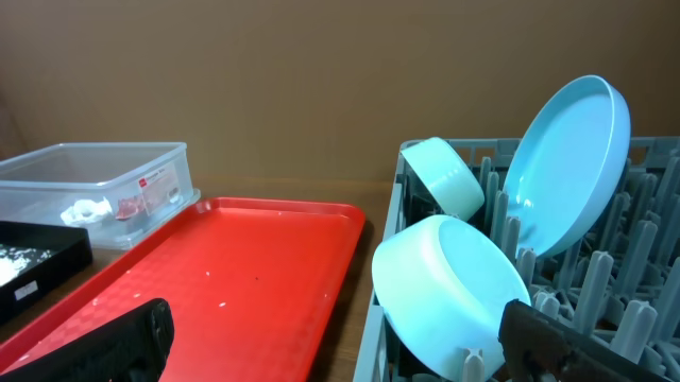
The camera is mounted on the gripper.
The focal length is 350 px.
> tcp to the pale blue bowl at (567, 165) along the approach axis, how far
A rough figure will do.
26 cm
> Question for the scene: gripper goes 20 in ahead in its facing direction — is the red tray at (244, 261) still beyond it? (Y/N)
N
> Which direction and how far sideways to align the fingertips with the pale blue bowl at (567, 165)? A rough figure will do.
Right by 23 cm
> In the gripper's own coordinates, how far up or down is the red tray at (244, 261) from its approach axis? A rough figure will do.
Down by 20 cm
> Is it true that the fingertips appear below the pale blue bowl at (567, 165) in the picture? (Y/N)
Y
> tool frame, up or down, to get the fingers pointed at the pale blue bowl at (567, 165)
Down
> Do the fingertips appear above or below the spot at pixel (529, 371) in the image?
Above
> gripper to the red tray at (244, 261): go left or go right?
Left
